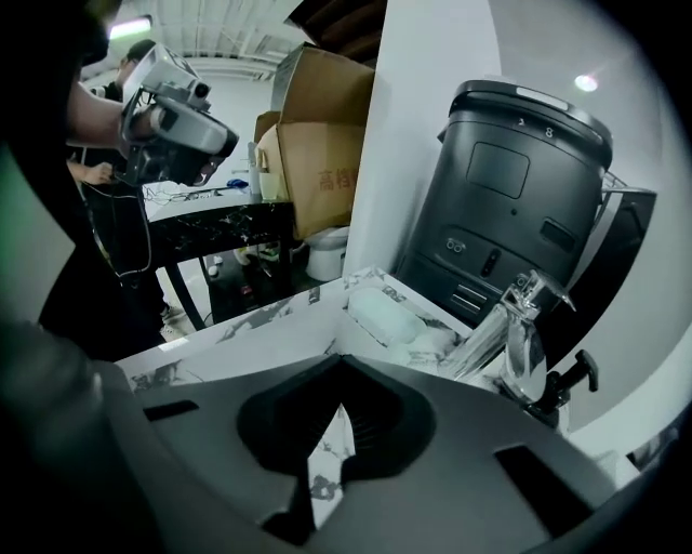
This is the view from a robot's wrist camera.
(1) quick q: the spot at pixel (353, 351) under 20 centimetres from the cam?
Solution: no
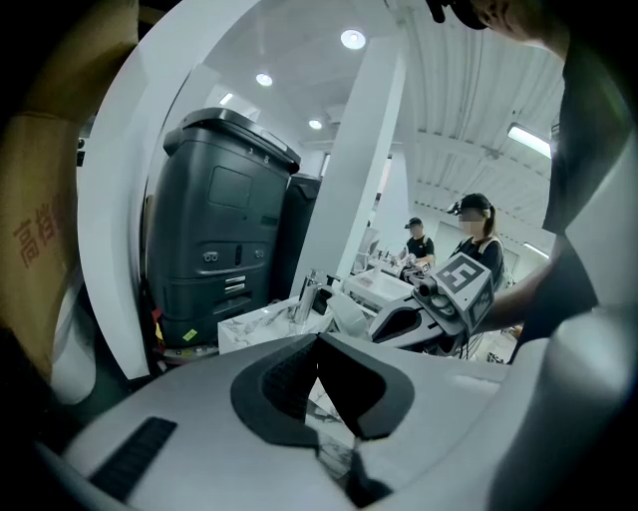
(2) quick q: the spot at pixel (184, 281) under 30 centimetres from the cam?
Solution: no
